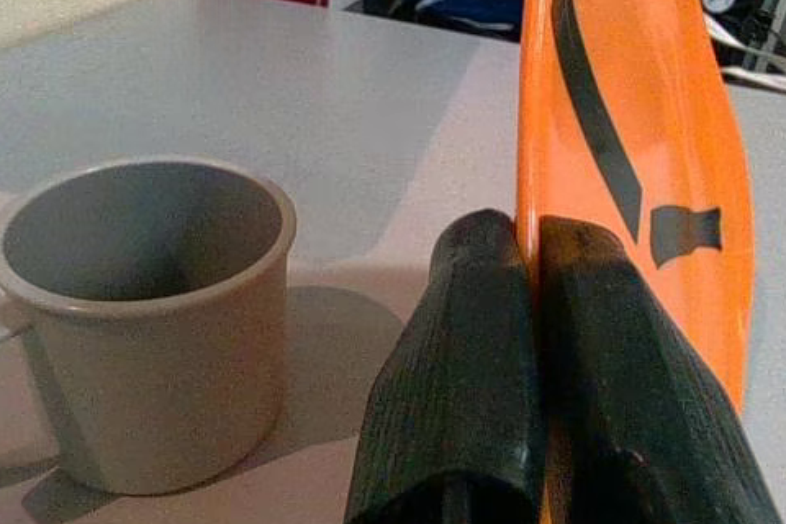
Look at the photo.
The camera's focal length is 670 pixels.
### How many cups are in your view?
One

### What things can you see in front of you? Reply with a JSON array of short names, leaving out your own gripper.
["grey cup", "orange object with black markings", "white table"]

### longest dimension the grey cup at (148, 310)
108 mm

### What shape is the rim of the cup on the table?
Round

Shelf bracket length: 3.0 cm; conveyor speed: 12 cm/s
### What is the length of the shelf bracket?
3.0 cm

